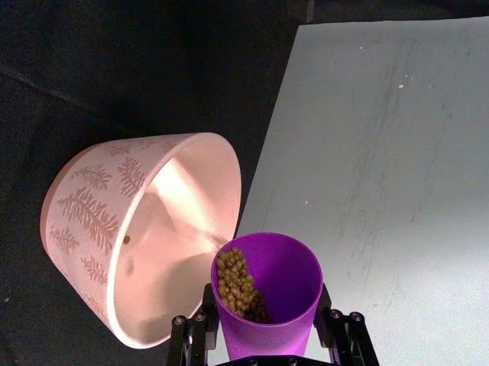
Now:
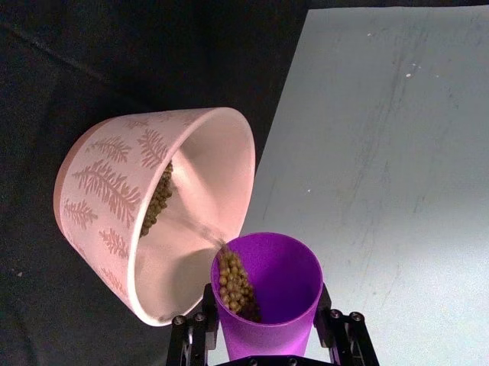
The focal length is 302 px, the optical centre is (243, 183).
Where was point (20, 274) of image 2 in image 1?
[7, 299]
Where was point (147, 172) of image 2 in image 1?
[125, 200]
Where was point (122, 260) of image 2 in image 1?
[102, 286]
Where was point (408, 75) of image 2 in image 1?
[401, 86]
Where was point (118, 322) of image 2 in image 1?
[109, 343]
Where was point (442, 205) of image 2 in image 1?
[439, 214]
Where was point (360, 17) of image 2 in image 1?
[351, 31]
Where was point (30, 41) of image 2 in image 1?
[15, 77]
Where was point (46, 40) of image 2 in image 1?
[30, 75]
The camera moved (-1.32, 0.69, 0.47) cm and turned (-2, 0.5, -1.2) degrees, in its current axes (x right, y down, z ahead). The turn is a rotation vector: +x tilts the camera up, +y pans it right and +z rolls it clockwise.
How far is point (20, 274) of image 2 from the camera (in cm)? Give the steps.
In image 1: (7, 299)
Lens distortion: small
Corrected for the turn = (7, 299) rotated by (2, -0.5, 1.2) degrees = (3, 283)
Shift in x = 3 - 20 = -17 px
Pixels from centre = 3 - 243 = -240 px
Depth = (focal length * move right - pixels from centre * move ahead) / shift = (302 * (-1.32) - (-240) * 0.47) / (-17) = (-398.64 - (-112.8)) / (-17) = -285.84 / (-17) = 16.8 cm
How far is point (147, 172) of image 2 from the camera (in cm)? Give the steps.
In image 1: (125, 200)
Lens distortion: small
Corrected for the turn = (125, 200) rotated by (2, -0.5, 1.2) degrees = (122, 187)
Shift in x = 122 - 147 = -25 px
Pixels from centre = 122 - 243 = -121 px
Depth = (focal length * move right - pixels from centre * move ahead) / shift = (302 * (-1.32) - (-121) * 0.47) / (-25) = (-398.64 - (-56.87)) / (-25) = -341.77 / (-25) = 13.7 cm
